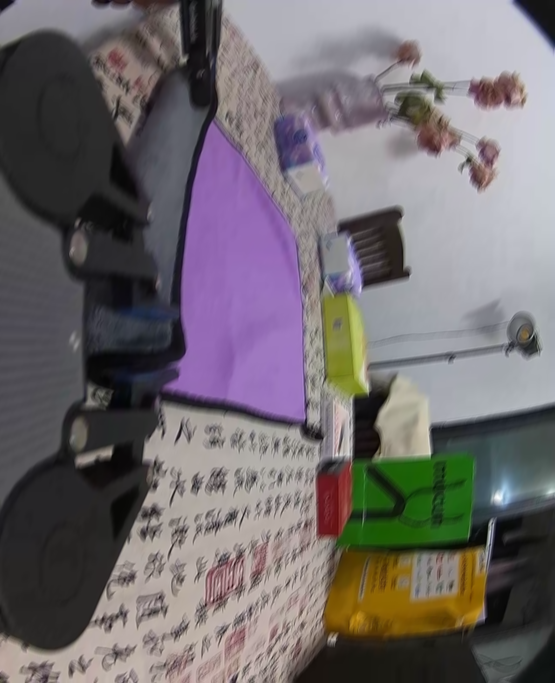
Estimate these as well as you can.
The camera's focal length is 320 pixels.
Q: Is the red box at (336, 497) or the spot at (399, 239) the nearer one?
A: the red box at (336, 497)
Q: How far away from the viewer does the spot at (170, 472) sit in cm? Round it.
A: approx. 18cm
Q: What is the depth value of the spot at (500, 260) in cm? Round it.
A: approx. 111cm
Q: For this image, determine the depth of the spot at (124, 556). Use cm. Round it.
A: approx. 13cm
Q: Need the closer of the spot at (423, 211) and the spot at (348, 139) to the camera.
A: the spot at (348, 139)
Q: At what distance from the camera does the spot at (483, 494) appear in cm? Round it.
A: approx. 146cm
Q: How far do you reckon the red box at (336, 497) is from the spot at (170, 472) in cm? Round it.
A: approx. 33cm
